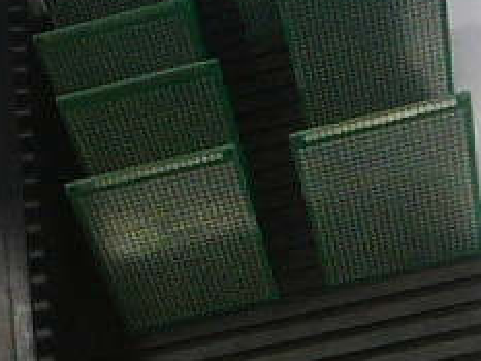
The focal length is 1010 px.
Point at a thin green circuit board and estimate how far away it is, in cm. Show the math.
Pixel: (362, 21)
Edge pixels: (291, 53), (446, 17)
Apparent size = sqrt((446 - 291)^2 + (53 - 17)^2) = 159 px
Real size: about 5.9 cm
Distance from the camera = focal length * real size / apparent size = 1010 * 5.9 / 159 = 37.5 cm
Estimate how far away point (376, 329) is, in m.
0.37
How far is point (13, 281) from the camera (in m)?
0.32
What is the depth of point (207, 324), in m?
0.38
